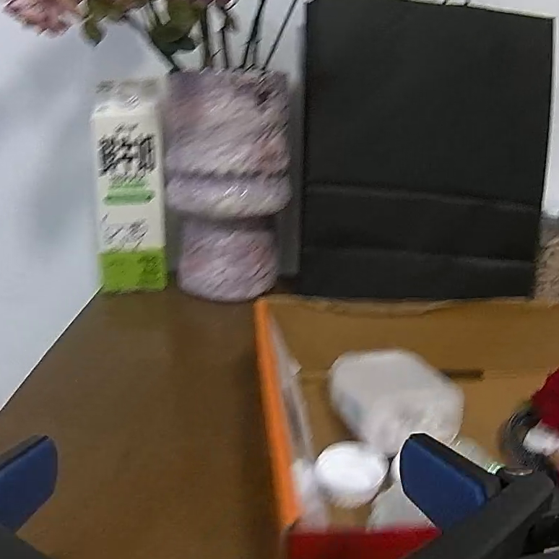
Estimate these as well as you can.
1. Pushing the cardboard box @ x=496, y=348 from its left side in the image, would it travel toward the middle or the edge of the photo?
The edge.
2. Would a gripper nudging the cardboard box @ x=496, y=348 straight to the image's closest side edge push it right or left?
Right.
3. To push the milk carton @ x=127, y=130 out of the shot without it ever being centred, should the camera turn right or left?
Right.
